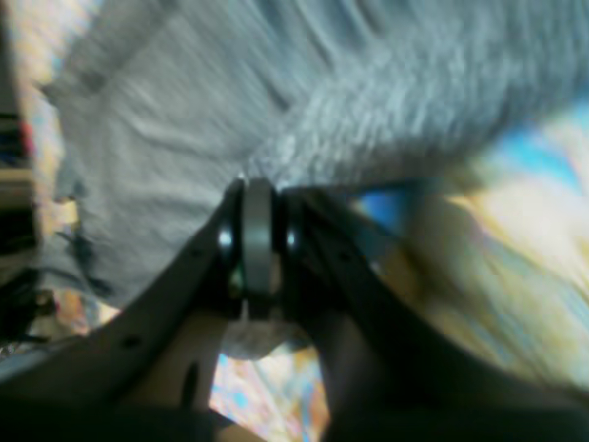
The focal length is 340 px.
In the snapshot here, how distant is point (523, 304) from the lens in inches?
4.80

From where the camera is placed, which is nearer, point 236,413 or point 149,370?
point 149,370

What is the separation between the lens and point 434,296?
0.141m

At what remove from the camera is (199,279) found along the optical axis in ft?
0.243

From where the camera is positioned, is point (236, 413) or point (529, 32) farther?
point (236, 413)

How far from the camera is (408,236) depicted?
0.435 feet

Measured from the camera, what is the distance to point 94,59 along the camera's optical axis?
0.332 m

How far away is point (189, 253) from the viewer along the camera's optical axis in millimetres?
84

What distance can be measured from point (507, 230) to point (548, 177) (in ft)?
0.068

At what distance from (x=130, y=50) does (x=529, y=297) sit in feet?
1.059

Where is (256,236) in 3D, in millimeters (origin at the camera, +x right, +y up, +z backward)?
(-10, -4, -88)

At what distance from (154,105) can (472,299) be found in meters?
0.247

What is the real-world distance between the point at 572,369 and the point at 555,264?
0.035m

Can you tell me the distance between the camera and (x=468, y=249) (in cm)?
13.0

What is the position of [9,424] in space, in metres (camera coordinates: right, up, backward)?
(-0.033, -0.023, -0.036)

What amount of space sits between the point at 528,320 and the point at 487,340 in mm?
16

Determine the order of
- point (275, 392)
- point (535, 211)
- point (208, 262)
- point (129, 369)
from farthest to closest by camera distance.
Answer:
point (275, 392)
point (535, 211)
point (208, 262)
point (129, 369)

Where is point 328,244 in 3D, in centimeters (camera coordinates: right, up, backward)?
(0.9, -0.6, -8.8)

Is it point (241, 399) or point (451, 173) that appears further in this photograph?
point (241, 399)

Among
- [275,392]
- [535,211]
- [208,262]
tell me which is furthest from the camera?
[275,392]

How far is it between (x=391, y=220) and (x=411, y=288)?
2.8 centimetres

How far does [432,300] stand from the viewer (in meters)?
0.142

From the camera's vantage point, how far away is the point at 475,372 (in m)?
0.055
